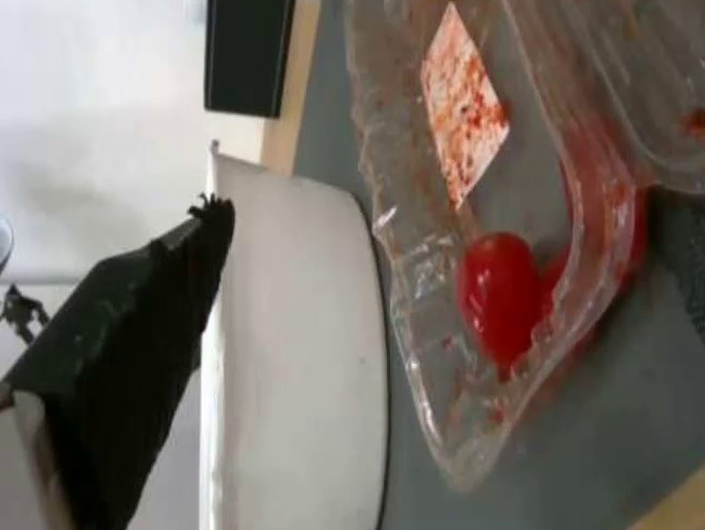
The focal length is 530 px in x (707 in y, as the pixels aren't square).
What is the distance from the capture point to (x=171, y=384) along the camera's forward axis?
0.335 ft

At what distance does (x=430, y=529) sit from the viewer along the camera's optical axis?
245mm

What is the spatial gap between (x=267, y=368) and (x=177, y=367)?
15.0 cm

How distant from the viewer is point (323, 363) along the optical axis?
0.874 feet

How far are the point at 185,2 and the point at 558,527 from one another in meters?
0.707

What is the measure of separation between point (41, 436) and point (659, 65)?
0.446ft

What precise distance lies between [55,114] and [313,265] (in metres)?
0.671

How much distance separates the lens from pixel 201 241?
0.375 ft

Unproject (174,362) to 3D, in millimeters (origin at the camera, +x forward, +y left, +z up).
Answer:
(103, 33, -13)

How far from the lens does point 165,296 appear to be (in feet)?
0.328

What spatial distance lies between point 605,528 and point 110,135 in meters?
0.839

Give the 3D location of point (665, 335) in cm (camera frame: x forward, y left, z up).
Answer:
(12.1, -7.6, -1.3)

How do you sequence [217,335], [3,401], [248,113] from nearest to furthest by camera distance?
[3,401] → [217,335] → [248,113]

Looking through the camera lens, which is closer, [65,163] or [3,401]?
[3,401]

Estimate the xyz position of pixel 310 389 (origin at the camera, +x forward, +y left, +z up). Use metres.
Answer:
(0.262, 0.019, -0.045)

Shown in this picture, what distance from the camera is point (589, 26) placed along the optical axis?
140 mm

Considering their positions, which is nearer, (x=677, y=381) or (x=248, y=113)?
(x=677, y=381)

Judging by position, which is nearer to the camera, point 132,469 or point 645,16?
point 132,469

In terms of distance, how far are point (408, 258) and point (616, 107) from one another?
3.38 inches

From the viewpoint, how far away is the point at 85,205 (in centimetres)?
90.5

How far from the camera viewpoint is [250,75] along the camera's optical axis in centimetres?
65.2

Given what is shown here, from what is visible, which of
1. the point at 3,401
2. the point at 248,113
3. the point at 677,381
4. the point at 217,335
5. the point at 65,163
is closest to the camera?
the point at 3,401

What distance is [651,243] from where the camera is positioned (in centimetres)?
12.1
